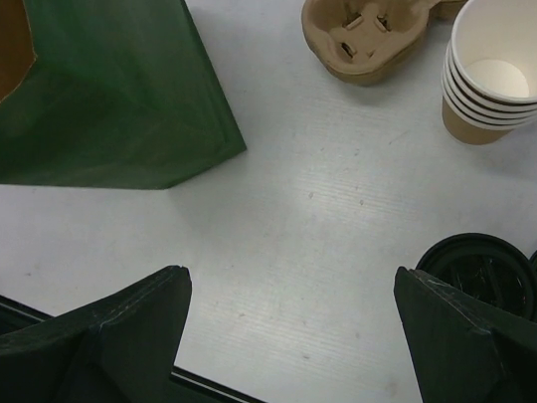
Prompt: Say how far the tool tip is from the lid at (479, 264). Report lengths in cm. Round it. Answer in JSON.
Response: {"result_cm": 18}

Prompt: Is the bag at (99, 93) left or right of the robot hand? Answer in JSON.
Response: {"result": "left"}

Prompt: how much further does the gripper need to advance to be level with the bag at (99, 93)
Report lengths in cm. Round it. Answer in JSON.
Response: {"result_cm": 9}

